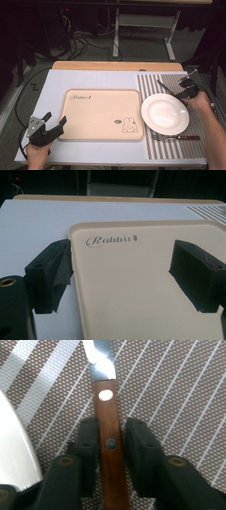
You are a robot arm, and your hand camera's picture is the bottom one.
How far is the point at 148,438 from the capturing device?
0.260ft

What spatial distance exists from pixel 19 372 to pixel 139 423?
0.081 m

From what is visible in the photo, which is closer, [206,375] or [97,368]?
[97,368]

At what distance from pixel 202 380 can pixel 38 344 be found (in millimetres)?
105

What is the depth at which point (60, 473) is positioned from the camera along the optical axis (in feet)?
0.206

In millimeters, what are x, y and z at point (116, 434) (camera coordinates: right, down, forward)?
(1, 5, 91)

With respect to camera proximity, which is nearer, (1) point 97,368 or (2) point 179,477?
(2) point 179,477

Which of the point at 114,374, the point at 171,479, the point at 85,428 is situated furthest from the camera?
the point at 114,374

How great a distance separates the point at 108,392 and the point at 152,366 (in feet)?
0.136

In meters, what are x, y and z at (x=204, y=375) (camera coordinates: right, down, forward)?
(0.057, -0.031, 0.120)

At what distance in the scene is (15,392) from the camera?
109 millimetres

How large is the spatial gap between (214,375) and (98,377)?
7.6 cm

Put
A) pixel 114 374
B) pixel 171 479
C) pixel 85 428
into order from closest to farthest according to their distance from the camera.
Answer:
1. pixel 171 479
2. pixel 85 428
3. pixel 114 374

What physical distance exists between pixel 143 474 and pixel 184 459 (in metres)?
0.017

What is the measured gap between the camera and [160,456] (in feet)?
0.243

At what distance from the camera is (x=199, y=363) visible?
4.74 inches

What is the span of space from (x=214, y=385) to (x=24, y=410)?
0.392 ft

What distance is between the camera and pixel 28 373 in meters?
0.111

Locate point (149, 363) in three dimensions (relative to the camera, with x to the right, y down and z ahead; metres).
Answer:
(0.023, -0.039, 0.118)

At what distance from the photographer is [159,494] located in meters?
0.073

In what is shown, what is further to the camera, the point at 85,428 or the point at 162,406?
the point at 162,406

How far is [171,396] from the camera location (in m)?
0.117

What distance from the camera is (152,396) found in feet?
0.382
